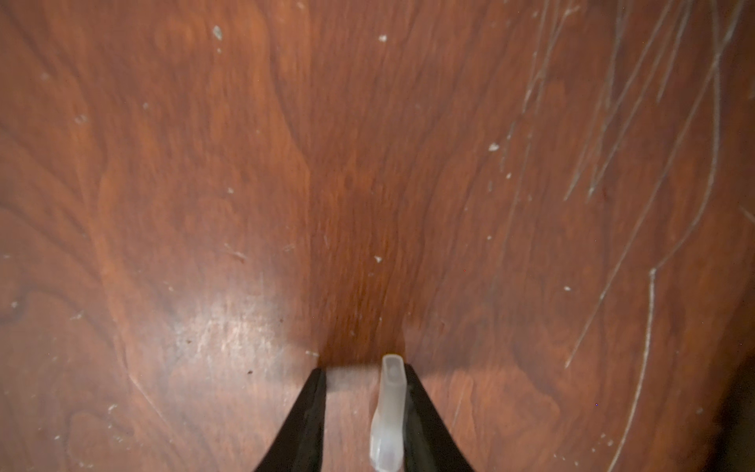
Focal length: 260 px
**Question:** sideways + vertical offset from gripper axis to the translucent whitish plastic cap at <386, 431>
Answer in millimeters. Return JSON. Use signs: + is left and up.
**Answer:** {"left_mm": -8, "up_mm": -16}

